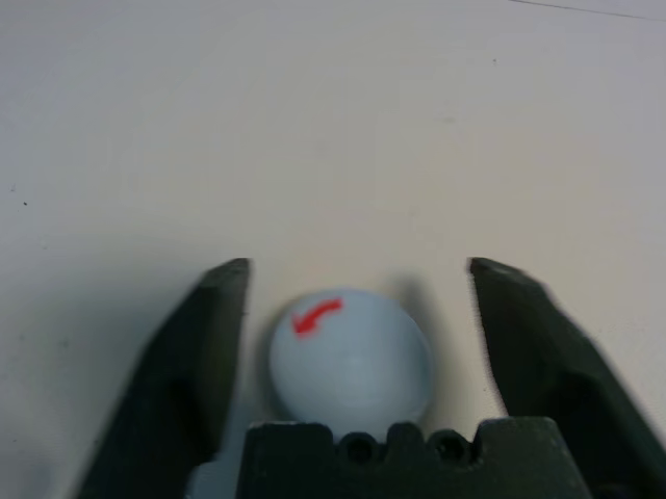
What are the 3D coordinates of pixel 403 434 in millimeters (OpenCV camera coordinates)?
(12, 29, 64)

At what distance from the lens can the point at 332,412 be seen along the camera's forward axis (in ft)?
0.41

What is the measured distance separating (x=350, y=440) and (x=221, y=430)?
0.04m

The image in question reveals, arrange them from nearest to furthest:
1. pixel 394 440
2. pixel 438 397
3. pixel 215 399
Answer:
pixel 394 440 < pixel 215 399 < pixel 438 397

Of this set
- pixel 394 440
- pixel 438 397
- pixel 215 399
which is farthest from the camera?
pixel 438 397

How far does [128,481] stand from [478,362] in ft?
0.37

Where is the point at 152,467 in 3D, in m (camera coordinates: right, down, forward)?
(-0.029, 0.036, 0.067)

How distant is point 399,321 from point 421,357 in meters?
0.01

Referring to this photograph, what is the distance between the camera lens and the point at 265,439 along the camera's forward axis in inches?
2.51

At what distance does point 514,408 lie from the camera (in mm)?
99

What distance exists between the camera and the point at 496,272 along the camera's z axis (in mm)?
111

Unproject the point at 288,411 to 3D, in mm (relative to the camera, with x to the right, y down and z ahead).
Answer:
(-12, 51, 129)

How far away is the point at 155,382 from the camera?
74mm

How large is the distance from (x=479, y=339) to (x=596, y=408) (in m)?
0.07

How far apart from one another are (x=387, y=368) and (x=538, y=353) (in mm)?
54

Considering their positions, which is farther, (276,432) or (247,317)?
(247,317)

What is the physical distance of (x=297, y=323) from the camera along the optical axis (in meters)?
0.14

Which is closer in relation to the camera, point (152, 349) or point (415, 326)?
point (152, 349)

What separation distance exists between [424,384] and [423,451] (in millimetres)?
75

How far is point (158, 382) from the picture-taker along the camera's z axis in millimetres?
74

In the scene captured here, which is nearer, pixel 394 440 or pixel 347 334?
pixel 394 440

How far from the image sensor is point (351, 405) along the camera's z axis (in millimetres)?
124

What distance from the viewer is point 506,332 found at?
0.341ft
